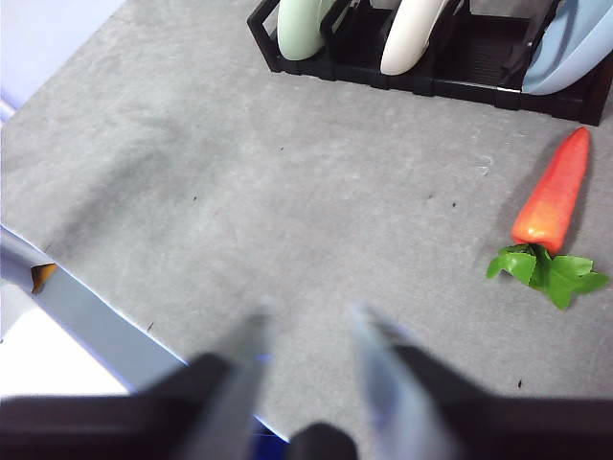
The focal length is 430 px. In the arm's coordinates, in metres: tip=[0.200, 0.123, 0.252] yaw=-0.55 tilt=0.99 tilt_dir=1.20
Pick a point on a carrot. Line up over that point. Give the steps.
Carrot: at (553, 202)
Spot straight below the gripper: (397, 440)
Error right in the image ≈ 0.148 m
Error up in the image ≈ 0.165 m
Image right, in the arm's axes = (cos(yaw), sin(yaw)) = (cos(-0.55), sin(-0.55)) = (0.853, -0.523)
Image up, in the arm's axes = (-sin(yaw), cos(yaw)) = (0.523, 0.853)
Move = error right · image right + error up · image up = 0.148 · (0.853, -0.523) + 0.165 · (0.523, 0.853) = (0.213, 0.063) m
Goal = tip + move = (0.200, 0.123) + (0.213, 0.063) = (0.413, 0.186) m
Length of the move = √(0.213² + 0.063²) = 0.222 m
Lined up to begin with (within 0.02 m)? 0.222 ≥ 0.02, so no
